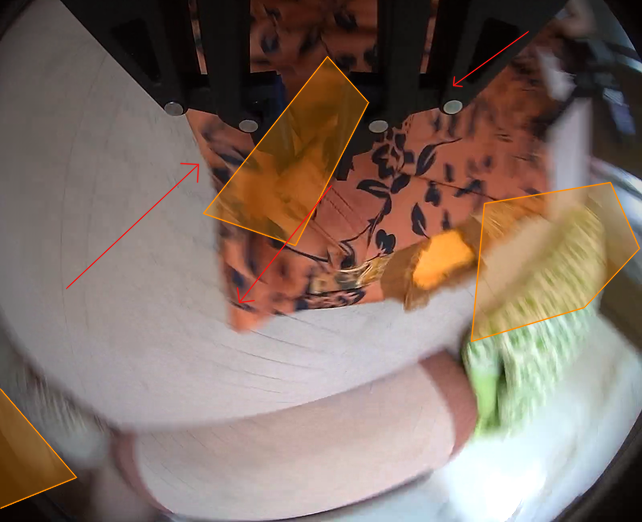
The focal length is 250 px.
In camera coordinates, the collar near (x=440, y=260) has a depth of 22 cm.
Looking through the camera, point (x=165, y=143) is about 13 cm away.
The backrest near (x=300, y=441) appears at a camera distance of 29 cm.
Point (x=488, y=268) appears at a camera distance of 29 cm.
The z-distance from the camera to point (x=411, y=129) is 15 cm.
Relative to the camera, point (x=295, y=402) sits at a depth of 31 cm.
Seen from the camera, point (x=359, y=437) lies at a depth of 30 cm.
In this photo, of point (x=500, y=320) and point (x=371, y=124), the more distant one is point (x=500, y=320).
